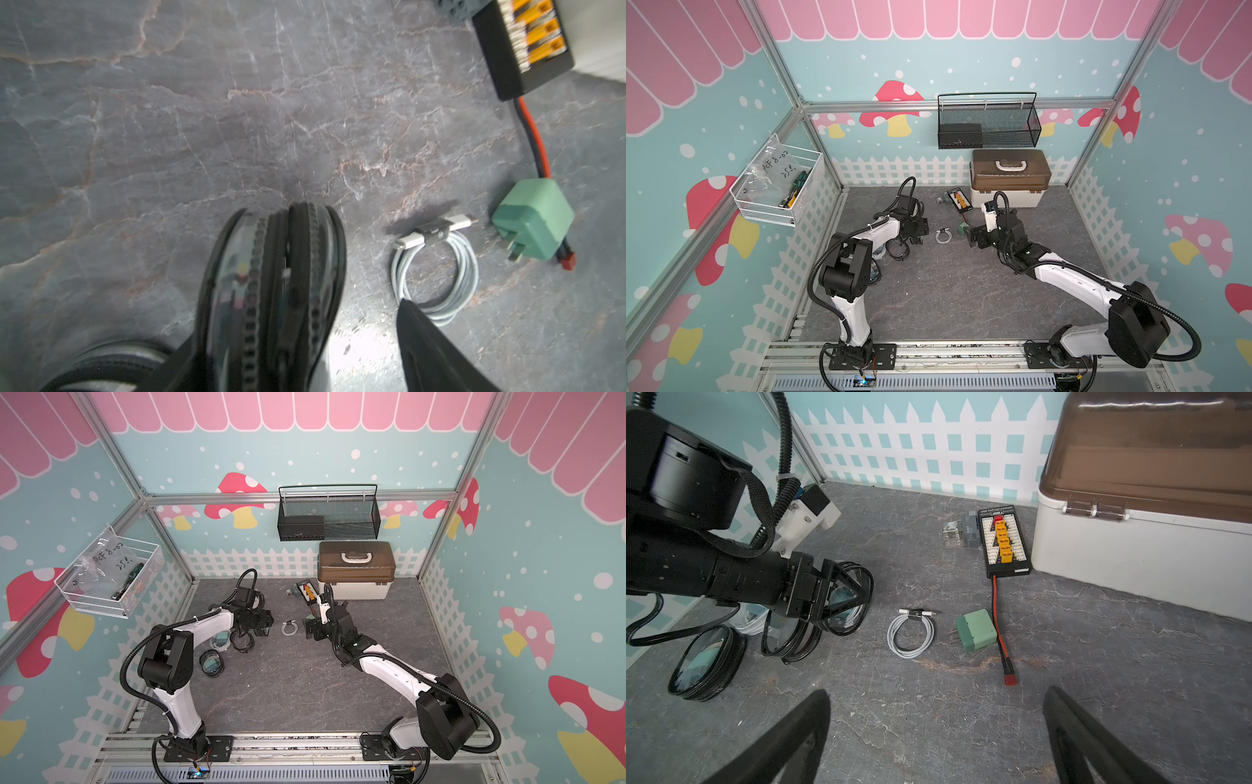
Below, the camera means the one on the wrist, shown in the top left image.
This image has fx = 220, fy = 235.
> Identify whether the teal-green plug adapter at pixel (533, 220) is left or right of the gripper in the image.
Right, judging by the image.
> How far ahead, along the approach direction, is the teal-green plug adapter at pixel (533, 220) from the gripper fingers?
About 0.069 m along the axis.
